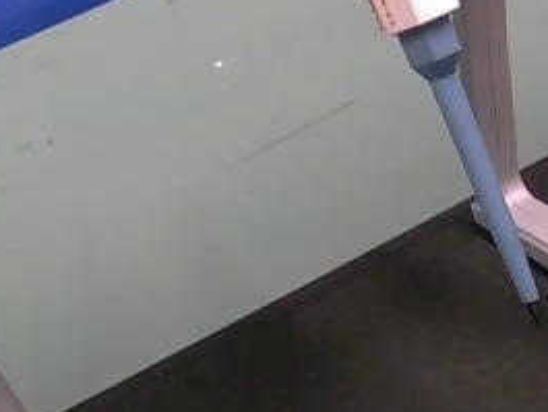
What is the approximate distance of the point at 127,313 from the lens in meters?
0.705

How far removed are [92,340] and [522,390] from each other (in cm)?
46.3

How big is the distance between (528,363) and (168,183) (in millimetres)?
409

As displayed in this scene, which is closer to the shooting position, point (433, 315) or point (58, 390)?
point (433, 315)

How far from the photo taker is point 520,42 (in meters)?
0.758

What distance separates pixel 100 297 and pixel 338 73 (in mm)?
277

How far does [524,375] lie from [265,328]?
136 mm

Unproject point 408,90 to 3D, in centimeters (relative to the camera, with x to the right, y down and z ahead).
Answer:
(11.4, -10.0, 71.6)

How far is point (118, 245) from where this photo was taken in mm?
687

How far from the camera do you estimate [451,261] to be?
408 mm

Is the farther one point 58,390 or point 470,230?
point 58,390

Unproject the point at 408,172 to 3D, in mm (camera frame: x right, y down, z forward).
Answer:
(118, -30, 738)

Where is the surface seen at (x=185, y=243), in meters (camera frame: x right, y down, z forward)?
(-0.077, 0.032, 0.703)

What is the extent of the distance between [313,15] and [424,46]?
0.451m

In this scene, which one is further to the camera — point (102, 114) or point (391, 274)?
point (102, 114)

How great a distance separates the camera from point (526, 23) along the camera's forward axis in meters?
0.752

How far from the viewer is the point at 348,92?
70.5 cm

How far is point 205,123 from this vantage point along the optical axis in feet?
2.230

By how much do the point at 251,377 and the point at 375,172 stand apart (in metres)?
0.373

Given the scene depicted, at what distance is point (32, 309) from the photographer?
0.685 meters

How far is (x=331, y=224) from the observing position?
0.733 m
